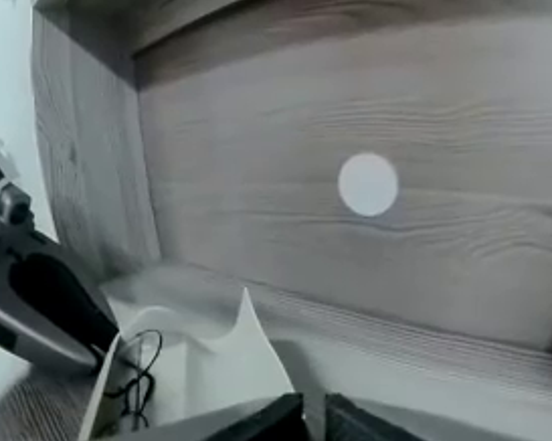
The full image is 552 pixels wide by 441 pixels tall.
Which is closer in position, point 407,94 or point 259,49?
point 407,94

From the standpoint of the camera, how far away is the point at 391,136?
21.6 centimetres

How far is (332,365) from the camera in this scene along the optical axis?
0.650 feet

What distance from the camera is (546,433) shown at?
0.346 feet

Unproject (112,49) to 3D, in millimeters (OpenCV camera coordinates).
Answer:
(-211, -218, 349)

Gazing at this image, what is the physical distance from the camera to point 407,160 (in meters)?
0.212

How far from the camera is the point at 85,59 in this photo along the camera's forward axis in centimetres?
32.5

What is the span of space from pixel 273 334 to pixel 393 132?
18.7 centimetres

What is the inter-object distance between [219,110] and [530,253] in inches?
12.06

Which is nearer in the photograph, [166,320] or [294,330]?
[294,330]

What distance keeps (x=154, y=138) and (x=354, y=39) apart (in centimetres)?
28.2

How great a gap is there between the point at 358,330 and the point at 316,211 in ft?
0.361

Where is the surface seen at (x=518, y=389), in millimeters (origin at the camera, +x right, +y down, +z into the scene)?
(154, 107, 142)

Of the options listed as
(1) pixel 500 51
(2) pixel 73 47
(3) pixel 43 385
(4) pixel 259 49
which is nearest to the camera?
(1) pixel 500 51

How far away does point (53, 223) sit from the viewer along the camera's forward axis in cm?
32.1

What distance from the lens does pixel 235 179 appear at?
0.320m

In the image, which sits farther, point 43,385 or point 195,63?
point 195,63

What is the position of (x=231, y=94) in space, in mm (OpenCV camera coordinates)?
(-46, -126, 298)

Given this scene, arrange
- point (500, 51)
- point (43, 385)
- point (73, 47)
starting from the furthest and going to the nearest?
point (73, 47) > point (43, 385) > point (500, 51)

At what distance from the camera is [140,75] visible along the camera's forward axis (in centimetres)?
37.7

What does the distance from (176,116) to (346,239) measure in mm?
247

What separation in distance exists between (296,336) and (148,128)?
32.4 cm

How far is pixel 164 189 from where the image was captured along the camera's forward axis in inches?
15.80
